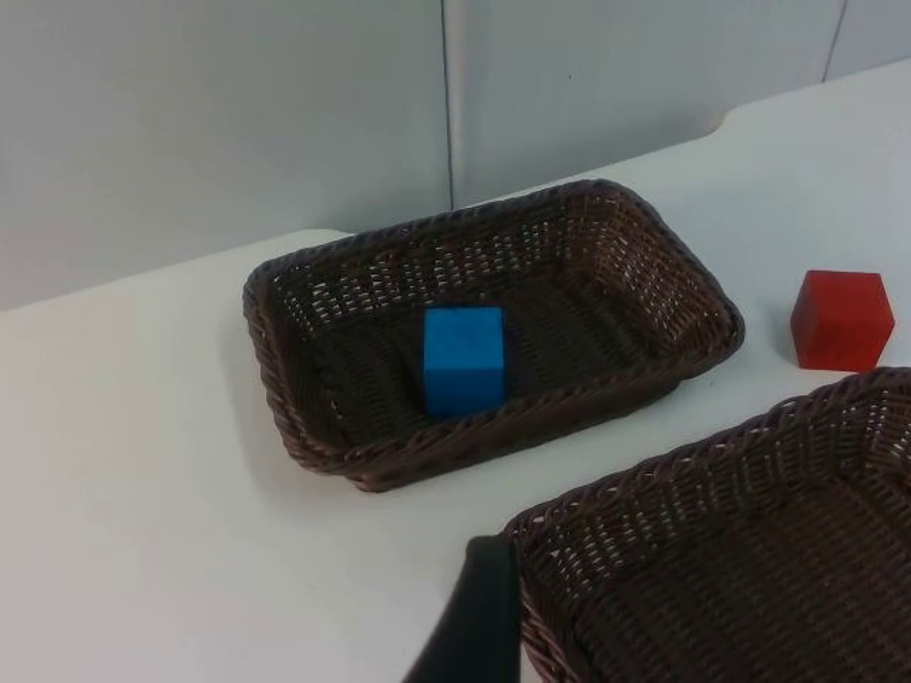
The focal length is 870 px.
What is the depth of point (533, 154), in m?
0.783
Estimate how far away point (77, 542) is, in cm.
52.7
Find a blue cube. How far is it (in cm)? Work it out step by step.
Position in the image: (463, 360)
Edge pixels: (422, 363), (506, 363)
Size in the image = 506 - 422 = 84 px
True size ≈ 5.1 cm
Distance = focal length × true size / size in the image = 870 × 5.1 / 84 = 52.8 cm
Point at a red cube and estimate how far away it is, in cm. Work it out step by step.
Position in the image: (840, 320)
Edge pixels: (839, 370), (844, 272)
Size in the image = √((844 - 839)² + (370 - 272)²) = 98 px
True size ≈ 6.7 cm
Distance = focal length × true size / size in the image = 870 × 6.7 / 98 = 59.5 cm
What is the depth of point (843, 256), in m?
0.689
